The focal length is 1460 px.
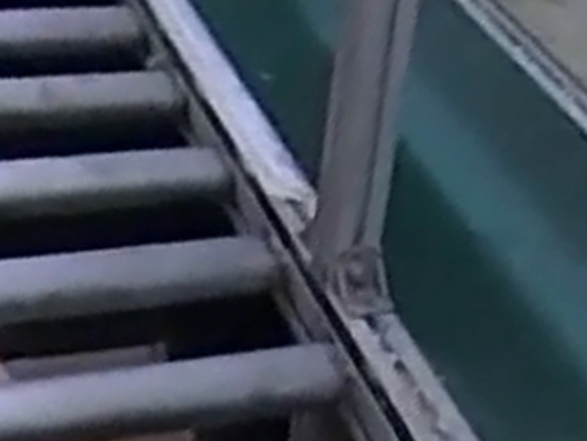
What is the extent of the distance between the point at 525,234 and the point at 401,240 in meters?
0.099

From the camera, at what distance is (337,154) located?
49.77 inches

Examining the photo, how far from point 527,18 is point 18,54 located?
0.489 m

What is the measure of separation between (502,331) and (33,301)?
1.193 feet

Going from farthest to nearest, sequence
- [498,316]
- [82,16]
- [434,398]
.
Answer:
1. [82,16]
2. [498,316]
3. [434,398]

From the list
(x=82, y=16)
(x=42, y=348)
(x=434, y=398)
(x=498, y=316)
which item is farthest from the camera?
(x=82, y=16)

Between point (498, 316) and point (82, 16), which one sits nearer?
point (498, 316)

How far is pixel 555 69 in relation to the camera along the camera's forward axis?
138.0 centimetres

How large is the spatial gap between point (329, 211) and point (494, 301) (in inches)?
7.02

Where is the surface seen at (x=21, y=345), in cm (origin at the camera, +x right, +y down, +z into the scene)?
(-22.6, 10.4, 122.9)

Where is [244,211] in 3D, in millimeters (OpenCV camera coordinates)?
(-40, -7, 1207)

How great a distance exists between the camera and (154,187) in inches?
49.85

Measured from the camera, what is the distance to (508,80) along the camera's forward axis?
4.375 feet

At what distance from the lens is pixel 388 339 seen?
3.393 ft

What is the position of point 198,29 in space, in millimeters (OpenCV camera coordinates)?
(-90, -181, 1410)

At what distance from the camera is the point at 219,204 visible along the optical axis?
1235mm

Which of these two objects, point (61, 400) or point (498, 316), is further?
point (498, 316)

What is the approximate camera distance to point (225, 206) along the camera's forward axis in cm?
122.9

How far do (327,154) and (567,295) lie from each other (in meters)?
0.278

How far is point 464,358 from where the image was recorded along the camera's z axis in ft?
3.604

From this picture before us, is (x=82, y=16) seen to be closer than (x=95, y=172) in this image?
No

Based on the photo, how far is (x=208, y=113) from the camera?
1.305 m

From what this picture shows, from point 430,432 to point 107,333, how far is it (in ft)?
1.143
